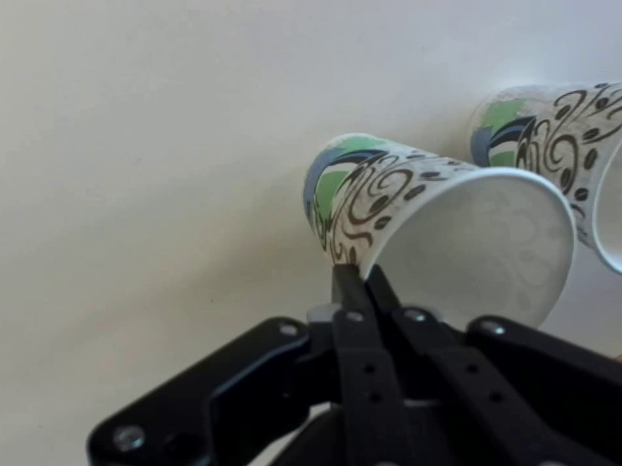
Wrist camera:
how far apart the surface at [584, 50] and the surface at [44, 199]
=> About 327 millimetres
What distance separates the surface at [347, 100] from the camera?
=> About 273 millimetres
farther from camera: the surface at [584, 50] or the surface at [44, 199]?
=> The surface at [584, 50]
If you measured straight from the surface at [107, 189] to the surface at [96, 347] with a ruler, what would you get?
=> About 106 millimetres
How far does the surface at [179, 21] lie from the point of view of this shot?
=> About 234 millimetres
